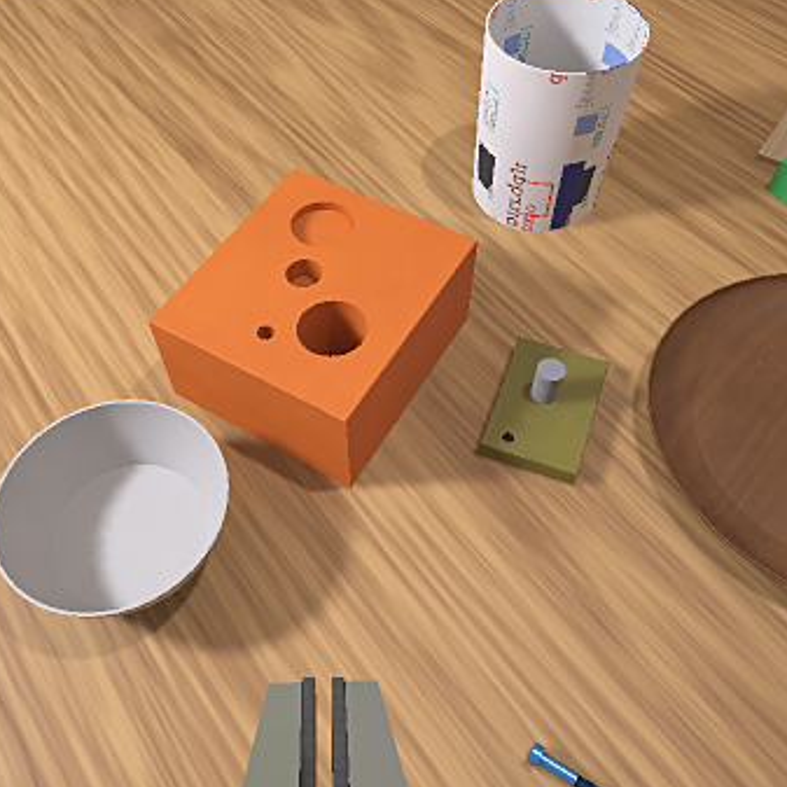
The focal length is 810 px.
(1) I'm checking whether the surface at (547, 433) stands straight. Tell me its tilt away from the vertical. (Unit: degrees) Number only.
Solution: 90
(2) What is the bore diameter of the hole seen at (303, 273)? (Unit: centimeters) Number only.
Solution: 2
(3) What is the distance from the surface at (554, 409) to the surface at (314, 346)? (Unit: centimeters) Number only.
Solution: 13
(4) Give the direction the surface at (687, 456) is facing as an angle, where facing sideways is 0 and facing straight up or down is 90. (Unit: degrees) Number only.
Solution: 74
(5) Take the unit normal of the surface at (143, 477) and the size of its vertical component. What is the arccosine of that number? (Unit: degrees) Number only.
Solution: 1
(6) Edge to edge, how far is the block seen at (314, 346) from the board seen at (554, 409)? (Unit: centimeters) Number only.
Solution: 3
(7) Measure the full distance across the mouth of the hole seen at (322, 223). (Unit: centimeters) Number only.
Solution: 4
